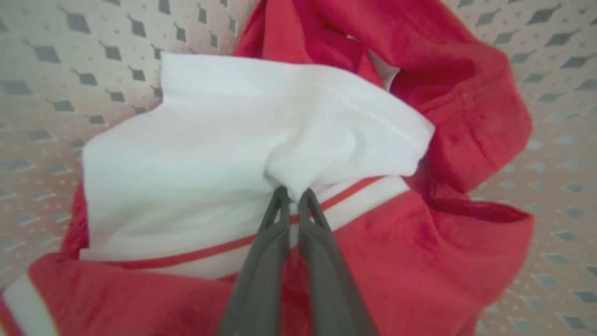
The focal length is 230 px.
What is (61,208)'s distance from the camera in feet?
0.343
